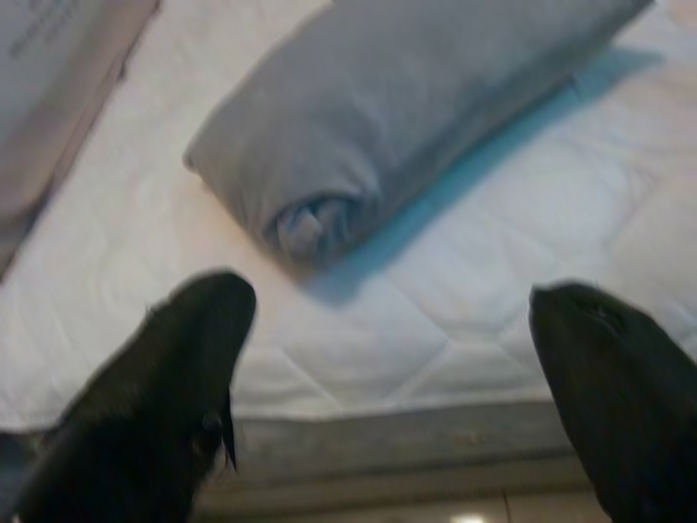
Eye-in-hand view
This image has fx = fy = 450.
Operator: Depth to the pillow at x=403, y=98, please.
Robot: about 333 mm
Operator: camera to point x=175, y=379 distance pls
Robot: about 65 mm
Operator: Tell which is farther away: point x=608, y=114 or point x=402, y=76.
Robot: point x=608, y=114
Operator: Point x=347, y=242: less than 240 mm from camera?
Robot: no
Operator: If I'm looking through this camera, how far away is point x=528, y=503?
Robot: about 777 mm
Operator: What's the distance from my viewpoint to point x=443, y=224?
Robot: about 404 mm
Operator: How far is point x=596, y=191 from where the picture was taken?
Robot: about 384 mm
